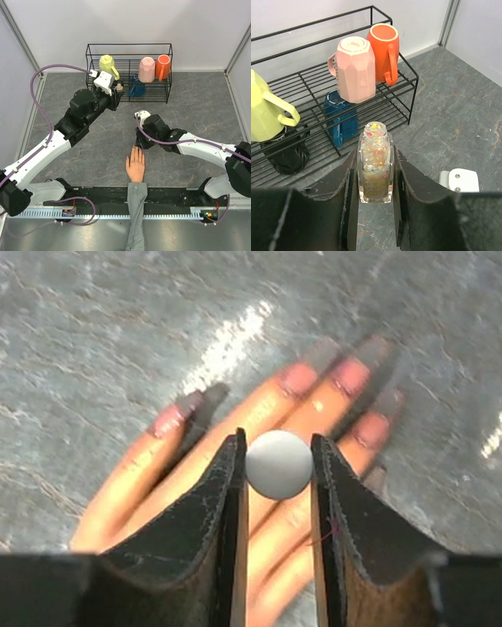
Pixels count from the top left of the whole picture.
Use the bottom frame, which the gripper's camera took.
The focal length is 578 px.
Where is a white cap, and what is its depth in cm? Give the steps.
Pixel: (280, 464)
Edge pixels: (279, 430), (279, 501)
Size in pixels = 501 − 430 = 71 px
Actual size ≈ 1.6 cm
Depth = focal length × actual size / size in pixels = 578 × 1.6 / 71 = 13.0 cm
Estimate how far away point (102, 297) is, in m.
0.244
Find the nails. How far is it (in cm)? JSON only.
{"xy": [349, 375], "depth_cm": 19.8}
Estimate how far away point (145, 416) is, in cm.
24.5
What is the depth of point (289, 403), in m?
0.198
